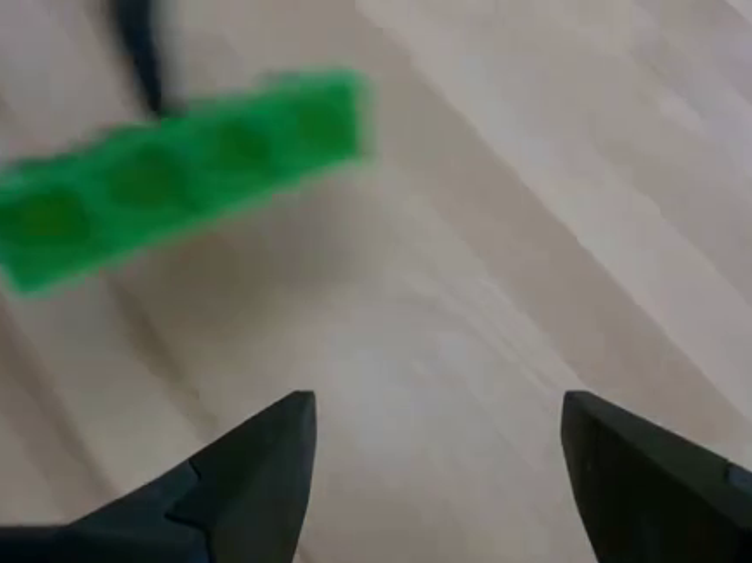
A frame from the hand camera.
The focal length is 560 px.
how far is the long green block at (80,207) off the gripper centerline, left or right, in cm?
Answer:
The lateral move that lines the hand up with the long green block at (80,207) is 10.8 cm to the left.
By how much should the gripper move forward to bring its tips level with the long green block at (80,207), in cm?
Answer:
The long green block at (80,207) lies ahead of the gripper tips, along the gripper axis, by 8.2 cm.
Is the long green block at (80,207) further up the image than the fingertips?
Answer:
Yes.
